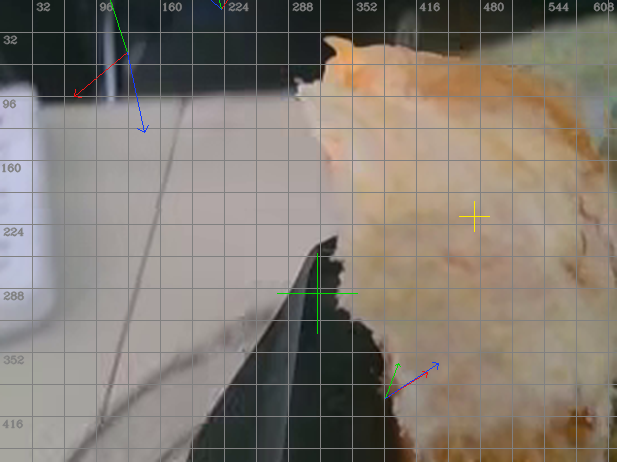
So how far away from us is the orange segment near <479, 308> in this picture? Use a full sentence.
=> The z-distance from the camera to the orange segment near <479, 308> is 60 mm.
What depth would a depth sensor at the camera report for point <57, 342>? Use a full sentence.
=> Along the camera's viewing axis, point <57, 342> is 416 mm out.
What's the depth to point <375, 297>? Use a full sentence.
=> Point <375, 297> lies at roughly 63 mm from the camera.
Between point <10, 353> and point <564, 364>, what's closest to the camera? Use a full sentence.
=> When point <10, 353> and point <564, 364> are compared by distance to the camera, the closer is point <564, 364>.
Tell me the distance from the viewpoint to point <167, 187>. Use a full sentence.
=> In camera coordinates, point <167, 187> has a depth of 490 mm.
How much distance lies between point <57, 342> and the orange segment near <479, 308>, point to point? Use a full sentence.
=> The 3D distance between point <57, 342> and the orange segment near <479, 308> comes to 379 mm.
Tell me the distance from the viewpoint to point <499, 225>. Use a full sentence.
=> The image puts point <499, 225> at a depth of 62 mm.
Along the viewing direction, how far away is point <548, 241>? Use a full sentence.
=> The distance between the lens and point <548, 241> is 62 mm.
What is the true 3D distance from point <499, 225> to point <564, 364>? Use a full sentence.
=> The Euclidean distance from point <499, 225> to point <564, 364> measures 10 mm.
